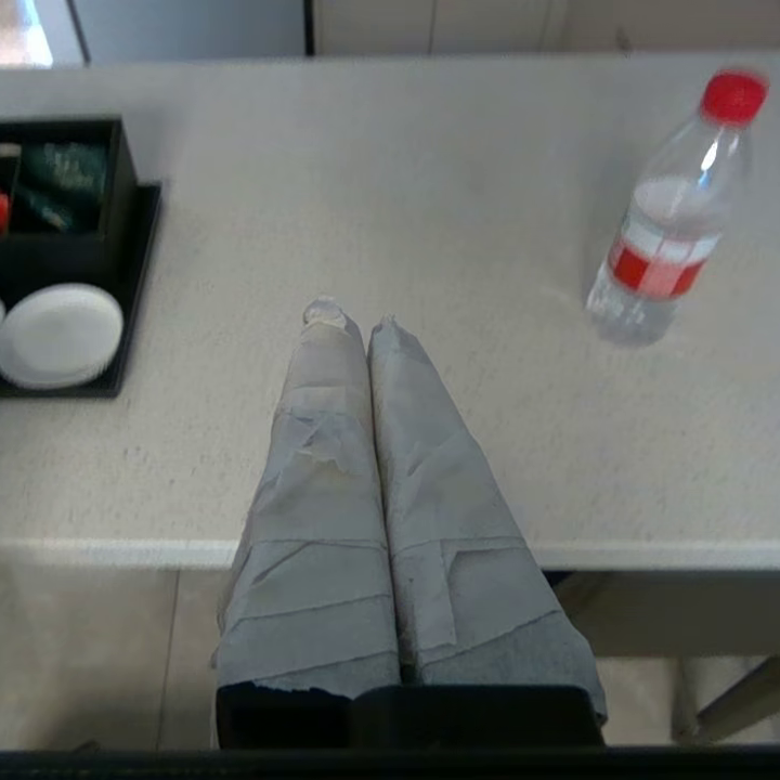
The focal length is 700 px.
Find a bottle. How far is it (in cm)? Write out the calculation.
Pixel: (688, 185)
Endpoints: (635, 186), (724, 225)
Size in pixels = √((724 − 635)² + (225 − 186)²) = 97 px
True size ≈ 6.3 cm
Distance = focal length × true size / size in pixels = 700 × 6.3 / 97 = 45.5 cm
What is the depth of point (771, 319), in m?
0.56
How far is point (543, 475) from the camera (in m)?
0.49
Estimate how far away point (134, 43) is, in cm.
178.3
